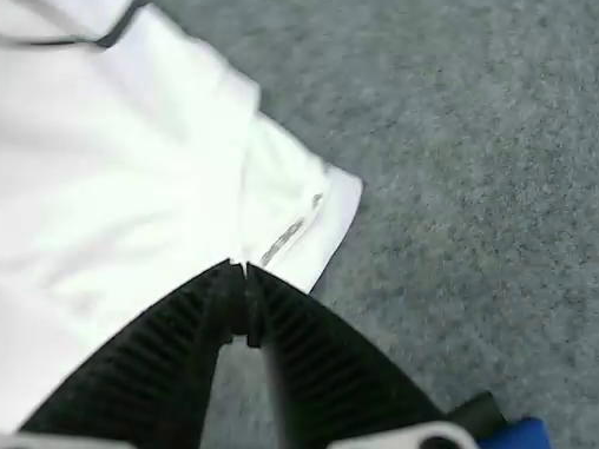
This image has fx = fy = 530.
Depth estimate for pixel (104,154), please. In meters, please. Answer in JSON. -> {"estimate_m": 0.211}
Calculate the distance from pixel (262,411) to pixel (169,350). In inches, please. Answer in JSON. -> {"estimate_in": 6.6}
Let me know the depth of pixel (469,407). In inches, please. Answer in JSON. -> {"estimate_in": 10.9}
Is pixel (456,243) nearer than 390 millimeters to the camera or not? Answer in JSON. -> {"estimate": true}
